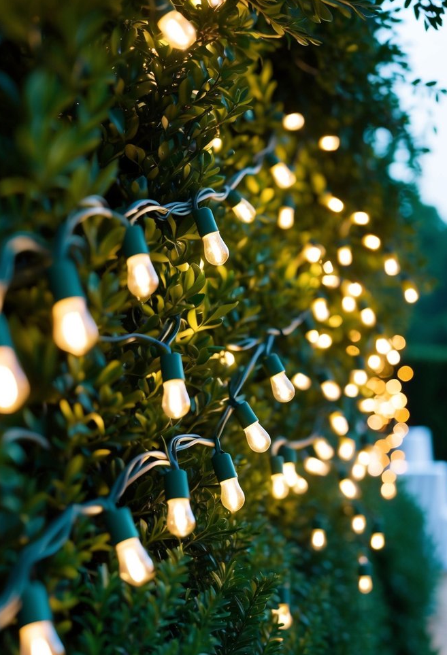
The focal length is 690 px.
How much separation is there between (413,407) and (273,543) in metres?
7.43

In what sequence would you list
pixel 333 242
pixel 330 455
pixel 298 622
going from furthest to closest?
pixel 333 242 → pixel 330 455 → pixel 298 622

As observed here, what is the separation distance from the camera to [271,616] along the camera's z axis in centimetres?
168

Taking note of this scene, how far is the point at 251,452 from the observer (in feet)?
7.41

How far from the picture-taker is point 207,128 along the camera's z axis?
61.3 inches

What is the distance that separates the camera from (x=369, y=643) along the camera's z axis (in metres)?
2.97

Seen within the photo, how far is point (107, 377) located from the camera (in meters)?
1.17

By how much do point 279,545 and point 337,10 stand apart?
74.3 inches

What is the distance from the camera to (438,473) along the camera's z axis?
697cm

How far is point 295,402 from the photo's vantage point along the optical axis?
2790 mm

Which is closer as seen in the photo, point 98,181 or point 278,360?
point 98,181

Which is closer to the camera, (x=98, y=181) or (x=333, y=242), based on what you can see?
(x=98, y=181)

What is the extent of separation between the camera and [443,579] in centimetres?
688

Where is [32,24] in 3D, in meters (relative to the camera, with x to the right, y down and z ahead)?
(-0.26, -0.42, 0.95)

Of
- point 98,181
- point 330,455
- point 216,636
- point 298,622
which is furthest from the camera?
point 330,455

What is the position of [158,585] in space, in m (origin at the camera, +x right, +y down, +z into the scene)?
(-0.11, 0.44, 1.17)

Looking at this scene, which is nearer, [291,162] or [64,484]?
[64,484]

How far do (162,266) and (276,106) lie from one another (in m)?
1.49

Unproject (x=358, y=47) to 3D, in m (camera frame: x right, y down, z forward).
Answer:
(0.51, -1.05, 2.61)

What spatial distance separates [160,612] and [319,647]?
135 centimetres

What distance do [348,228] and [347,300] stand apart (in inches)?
14.1

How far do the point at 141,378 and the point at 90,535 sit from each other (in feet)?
1.11

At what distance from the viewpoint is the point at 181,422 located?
1.62 m
